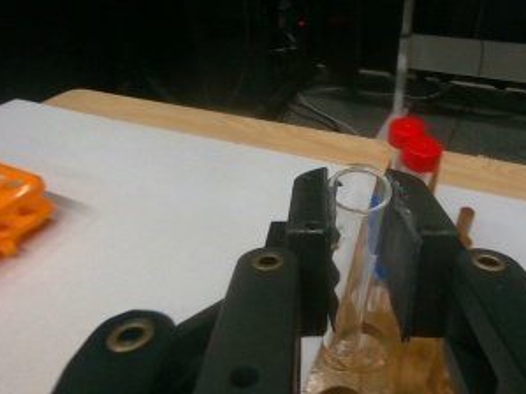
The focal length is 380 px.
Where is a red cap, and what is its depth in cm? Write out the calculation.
Pixel: (423, 148)
Edges: (403, 148), (438, 159)
Span in pixels = sqrt((438 - 403)**2 + (159 - 148)**2) = 37 px
Physical span ~ 1.9 cm
Depth = focal length * physical span / span in pixels = 380 * 1.9 / 37 = 19.5 cm
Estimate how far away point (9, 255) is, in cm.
32.6
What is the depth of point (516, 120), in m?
1.763
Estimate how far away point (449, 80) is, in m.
2.055
